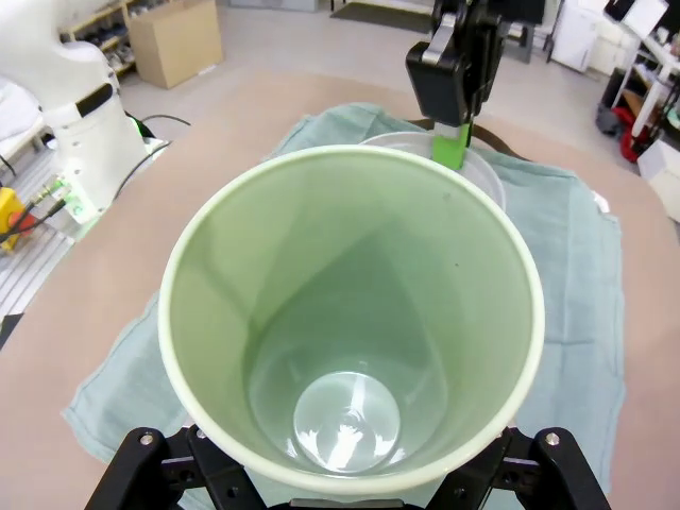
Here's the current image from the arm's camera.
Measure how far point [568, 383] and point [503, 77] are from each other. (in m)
The distance from point [568, 383] to point [503, 77] is 2.81 meters.
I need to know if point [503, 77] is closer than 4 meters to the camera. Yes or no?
yes
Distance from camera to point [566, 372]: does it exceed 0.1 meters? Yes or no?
yes
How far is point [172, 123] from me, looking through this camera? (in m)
Along the camera's viewing axis, point [172, 123] is 1.94 meters out.
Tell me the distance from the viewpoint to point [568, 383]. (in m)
Relative to the camera, point [568, 383] sits at a depth of 0.23 meters.
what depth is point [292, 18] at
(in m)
The depth of point [292, 18] is 3.00 meters.
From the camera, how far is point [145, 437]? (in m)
From the lens, point [145, 437] is about 0.09 meters away.
